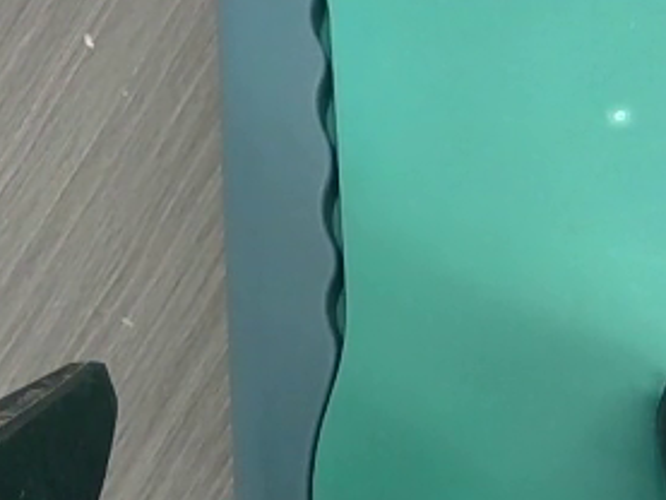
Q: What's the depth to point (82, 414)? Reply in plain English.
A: Its depth is about 13.8 cm.
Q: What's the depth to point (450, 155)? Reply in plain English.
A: Its depth is about 16.4 cm.
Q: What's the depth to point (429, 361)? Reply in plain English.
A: Its depth is about 15.7 cm.
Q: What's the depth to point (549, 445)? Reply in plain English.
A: Its depth is about 15.0 cm.
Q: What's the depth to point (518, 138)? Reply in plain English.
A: Its depth is about 16.1 cm.
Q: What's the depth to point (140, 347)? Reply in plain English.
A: Its depth is about 34.4 cm.
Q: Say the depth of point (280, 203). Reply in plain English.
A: Point (280, 203) sits about 16.8 cm away.
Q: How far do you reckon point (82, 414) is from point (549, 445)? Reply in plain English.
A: Close to 7.2 cm.
